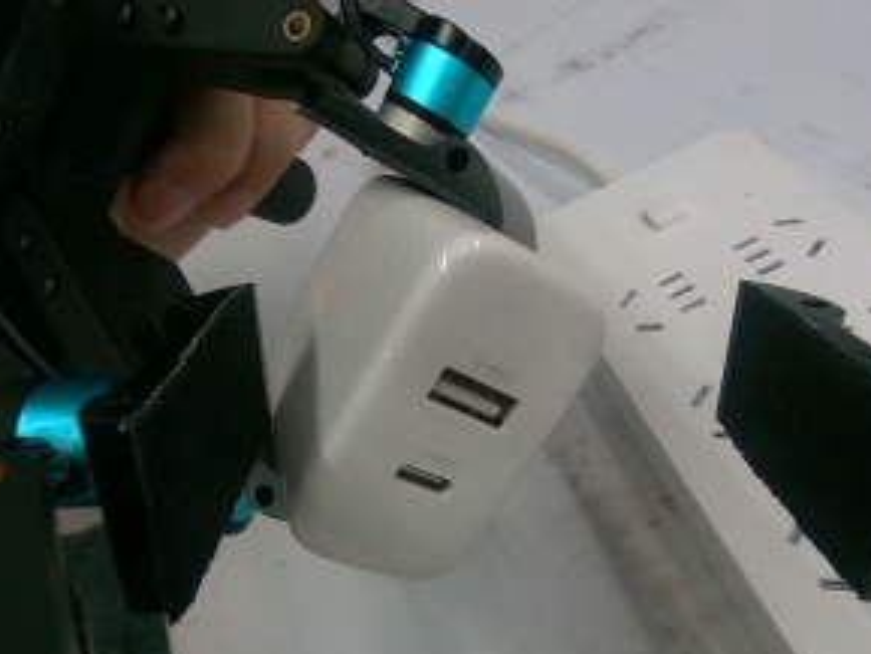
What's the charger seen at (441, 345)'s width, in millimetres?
It measures about 47 mm.
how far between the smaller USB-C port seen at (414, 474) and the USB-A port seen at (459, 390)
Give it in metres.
That's roughly 0.017 m.
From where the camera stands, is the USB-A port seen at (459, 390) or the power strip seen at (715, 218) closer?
That's the USB-A port.
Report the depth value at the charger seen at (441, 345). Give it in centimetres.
About 10.1 cm from the camera.
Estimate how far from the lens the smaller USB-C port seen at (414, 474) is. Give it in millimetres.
I'd say 110 mm.
